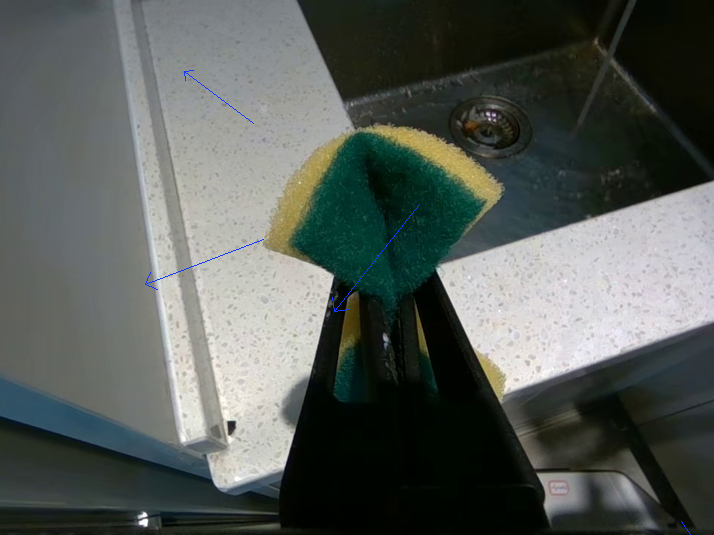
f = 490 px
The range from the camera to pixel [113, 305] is 0.220 metres.
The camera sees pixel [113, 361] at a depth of 0.199 metres.
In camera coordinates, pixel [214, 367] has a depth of 0.307 metres.
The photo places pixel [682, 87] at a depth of 0.665 metres.
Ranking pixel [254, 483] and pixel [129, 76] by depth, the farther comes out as pixel [129, 76].
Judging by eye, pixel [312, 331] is 0.322 metres from the camera.
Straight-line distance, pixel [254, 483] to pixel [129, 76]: 0.332 metres.
